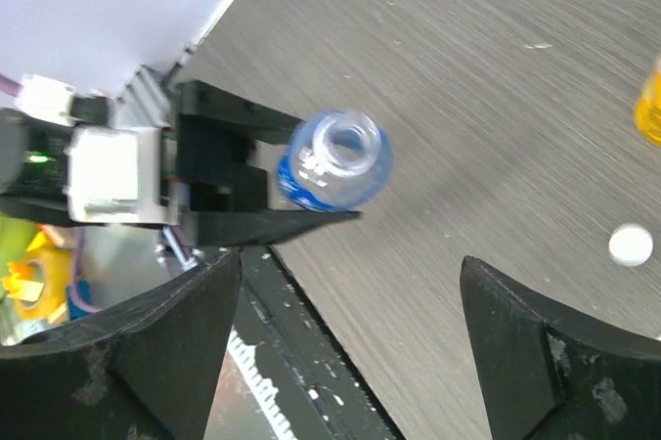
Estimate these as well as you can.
which way would the small white bottle cap at pixel column 632, row 240 have to go, left or right, to be in the middle of the frame horizontally?
left

To get to the blue label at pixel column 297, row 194, which way along the depth axis does the small white bottle cap at pixel column 632, row 240 move, closer to the camera or farther from it?
closer

The blue label is the target. Which way does the small white bottle cap at pixel column 632, row 240 have to move in the image to reach it, right or left?
left

